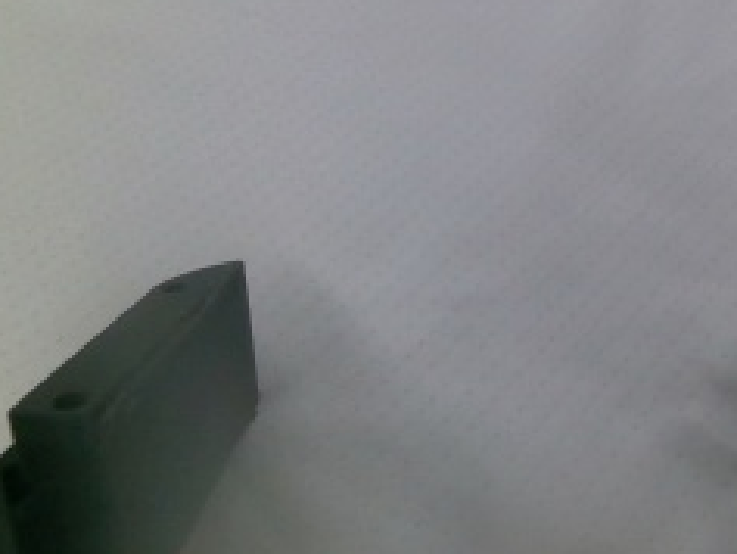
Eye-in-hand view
Report the point-to-point distance between the surface at (377,73) and the surface at (421,490). In cm, please.
8.6cm
Could you estimate how far the surface at (421,490) is from the camera in cm?
10.7cm
distance camera the surface at (614,319)
In cm, please.
11.4cm
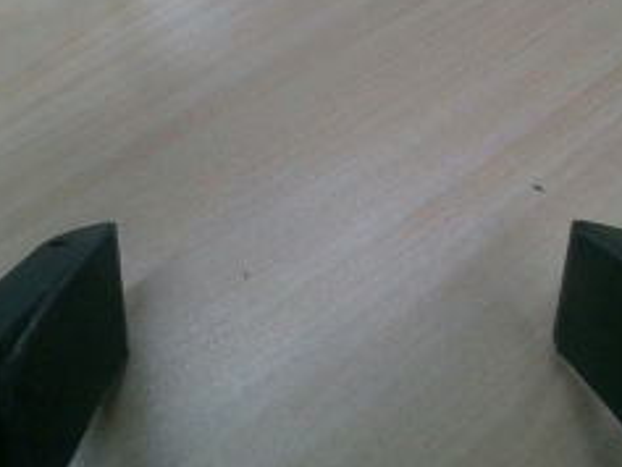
Report the point-to-point distance between the surface at (66,85) and the table near (279,101). In cm, please.
5.1cm
Could you estimate how far the table near (279,101) is from the camera in cm?
13.4cm
distance camera the surface at (11,242)
In cm, please.
11.3cm
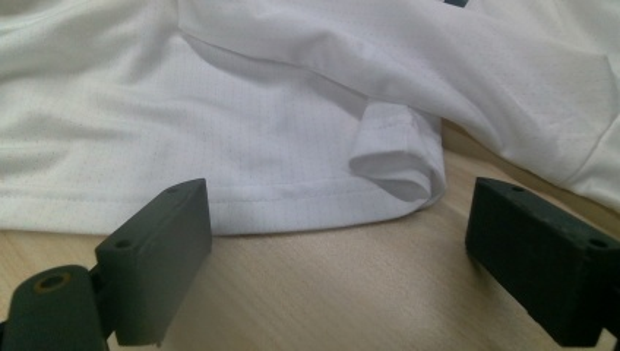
Report the point-to-point distance between the hem near (293,198) and the surface at (388,236). In cm, please.
3.5cm
Could you estimate how far the surface at (214,179) is from the camera in cm?
11.5cm
distance camera the hem near (293,198)
In cm, please.
11.1cm
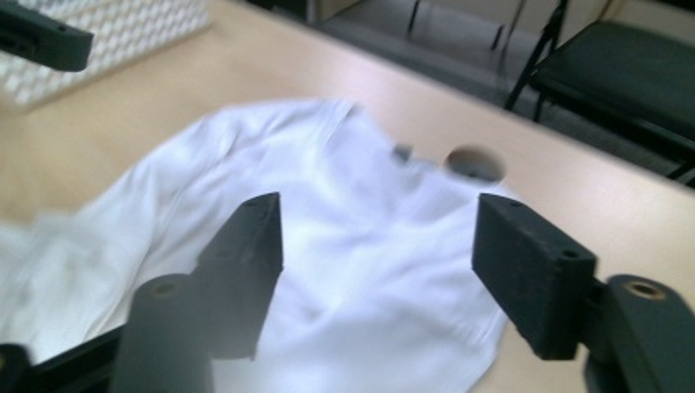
Report the point-to-point distance between the surface at (461,87) and the shirt near (328,246). In cm, please.
133.6cm
Could you estimate how far the shirt near (328,246) is from the camera in cm?
25.6cm
distance camera the surface at (502,334)
In cm, please.
21.7cm
